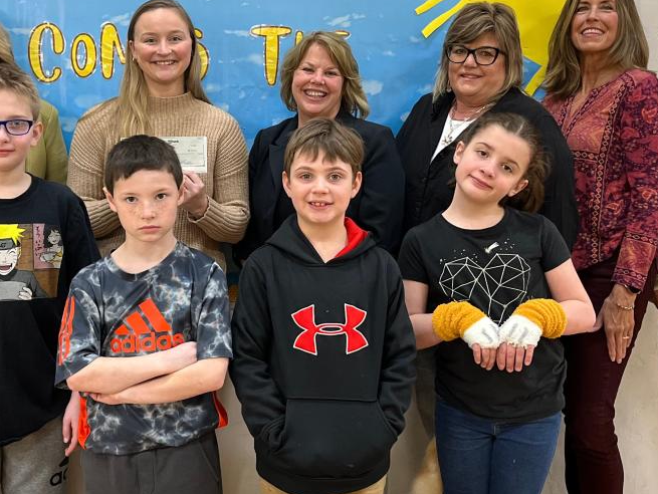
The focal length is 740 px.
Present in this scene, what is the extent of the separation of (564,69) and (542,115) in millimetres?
343

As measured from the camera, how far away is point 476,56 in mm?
2100

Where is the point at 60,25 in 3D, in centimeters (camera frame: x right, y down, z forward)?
(-88, -73, 231)

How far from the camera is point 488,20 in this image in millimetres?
2071

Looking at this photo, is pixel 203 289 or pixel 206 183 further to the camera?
pixel 206 183

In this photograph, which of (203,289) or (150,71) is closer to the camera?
(203,289)

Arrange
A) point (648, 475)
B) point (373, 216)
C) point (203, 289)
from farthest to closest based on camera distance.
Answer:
point (648, 475)
point (373, 216)
point (203, 289)

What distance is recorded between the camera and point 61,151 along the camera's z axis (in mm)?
2179

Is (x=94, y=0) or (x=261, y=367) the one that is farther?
(x=94, y=0)

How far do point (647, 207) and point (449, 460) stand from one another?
0.89 meters

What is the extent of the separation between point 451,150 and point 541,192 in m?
0.28

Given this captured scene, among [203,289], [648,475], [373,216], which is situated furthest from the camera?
[648,475]

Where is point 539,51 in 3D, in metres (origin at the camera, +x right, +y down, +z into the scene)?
(0.70, -0.66, 2.56)

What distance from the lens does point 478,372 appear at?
1899 mm

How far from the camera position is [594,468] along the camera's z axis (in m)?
2.37

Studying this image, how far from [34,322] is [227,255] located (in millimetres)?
782

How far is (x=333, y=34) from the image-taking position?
2.19 metres

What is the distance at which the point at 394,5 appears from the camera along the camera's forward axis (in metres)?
2.46

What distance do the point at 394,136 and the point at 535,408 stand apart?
97cm

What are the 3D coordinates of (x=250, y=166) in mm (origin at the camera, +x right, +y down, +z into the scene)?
(-245, -250, 2249)

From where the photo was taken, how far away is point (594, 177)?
223 centimetres

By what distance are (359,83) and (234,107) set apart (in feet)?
1.61

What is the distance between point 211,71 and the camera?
2423mm
